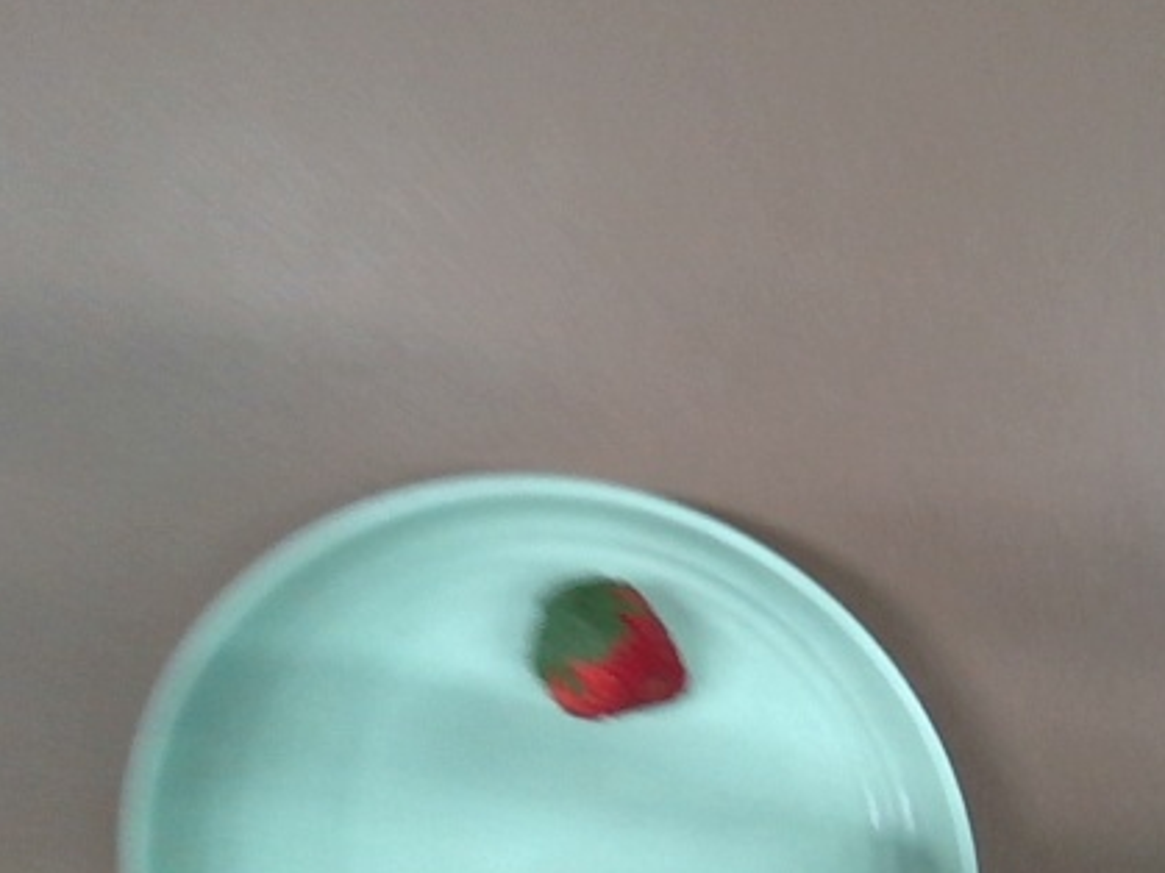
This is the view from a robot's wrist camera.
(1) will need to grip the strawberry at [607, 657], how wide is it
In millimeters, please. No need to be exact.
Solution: 29 millimetres
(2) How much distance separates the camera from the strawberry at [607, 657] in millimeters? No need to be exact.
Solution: 230 millimetres
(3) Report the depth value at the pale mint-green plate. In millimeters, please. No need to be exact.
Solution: 268 millimetres
